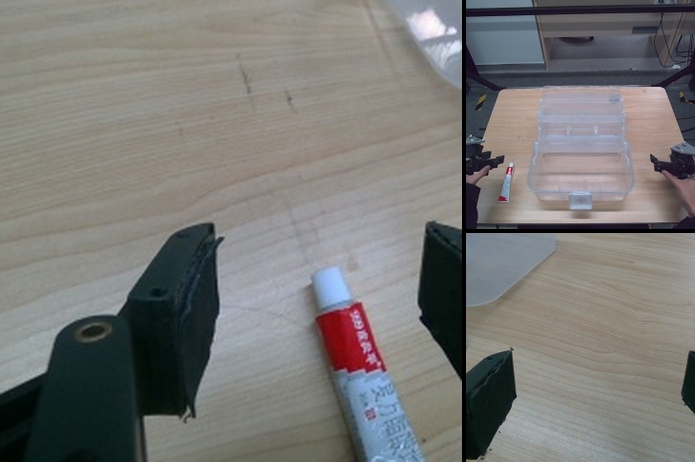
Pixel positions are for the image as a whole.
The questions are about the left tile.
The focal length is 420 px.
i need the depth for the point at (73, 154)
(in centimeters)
22.5 cm
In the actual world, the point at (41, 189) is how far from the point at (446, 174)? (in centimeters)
21.1 cm
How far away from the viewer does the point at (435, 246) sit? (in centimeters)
8.9 cm
